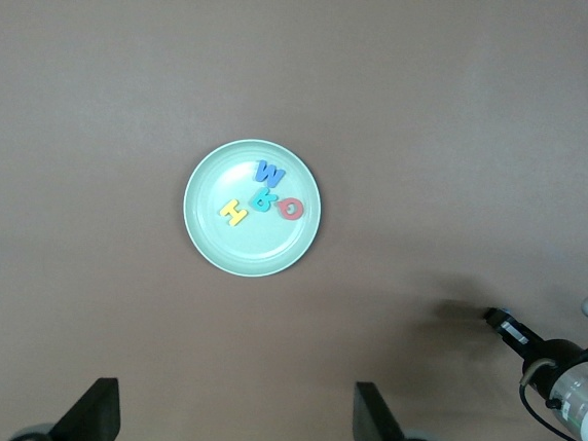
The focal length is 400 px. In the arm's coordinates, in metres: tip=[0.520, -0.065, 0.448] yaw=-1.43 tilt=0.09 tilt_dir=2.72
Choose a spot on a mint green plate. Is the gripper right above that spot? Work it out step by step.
Mint green plate: at (264, 244)
Spot straight below the gripper: (270, 243)
Offset right in the picture ≈ -0.008 m
Offset up in the picture ≈ -0.001 m
Picture right, in the arm's axes = (cos(yaw), sin(yaw)) = (cos(-1.43), sin(-1.43)) = (0.140, -0.990)
Picture up, in the arm's axes = (-sin(yaw), cos(yaw)) = (0.990, 0.140)
Move = offset right * picture right + offset up * picture up = -0.008 * (0.140, -0.990) + (-0.001) * (0.990, 0.140) = (-0.002, 0.008) m
Goal = tip + move = (0.520, -0.065) + (-0.002, 0.008) = (0.518, -0.057) m
Distance to move = sqrt((-0.002)^2 + 0.008^2) = 0.008 m
Lined up (within 0.02 m)? 0.008 < 0.02, so yes
